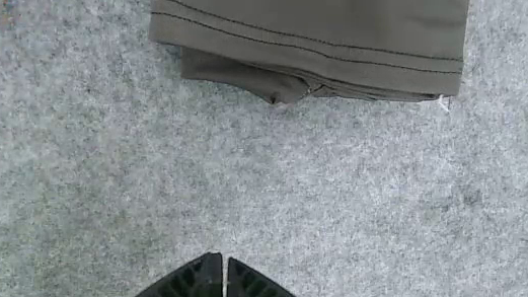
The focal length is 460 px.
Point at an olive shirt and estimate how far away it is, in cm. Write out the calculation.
Pixel: (326, 1)
Edge pixels: (150, 26), (465, 26)
Apparent size = 465 − 150 = 315 px
True size ≈ 15.4 cm
Distance = focal length × true size / apparent size = 460 × 15.4 / 315 = 22.5 cm
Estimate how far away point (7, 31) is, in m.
0.22
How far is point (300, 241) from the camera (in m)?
0.28
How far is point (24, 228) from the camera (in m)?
0.24
